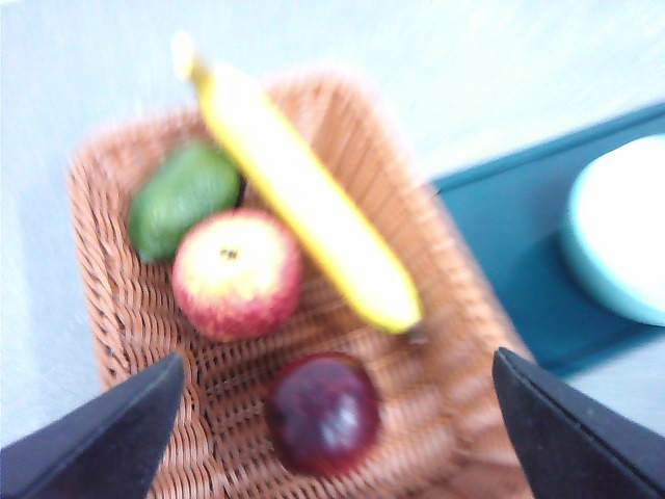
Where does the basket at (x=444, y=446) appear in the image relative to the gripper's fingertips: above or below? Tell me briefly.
In the image, the basket at (x=444, y=446) is below the gripper's fingertips.
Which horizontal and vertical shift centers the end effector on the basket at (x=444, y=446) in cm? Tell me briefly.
I'd say 5.8 cm to the right and 13.0 cm down.
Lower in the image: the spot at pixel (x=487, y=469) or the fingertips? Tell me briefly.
In the image, the spot at pixel (x=487, y=469) appears lower than the fingertips.
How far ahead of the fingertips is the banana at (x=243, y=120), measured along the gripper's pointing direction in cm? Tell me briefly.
Roughly 18.6 cm ahead of the tips.
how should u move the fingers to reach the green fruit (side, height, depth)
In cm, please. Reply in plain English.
8.8 cm to the left, 0.9 cm up and 18.0 cm forward, gripper frame.
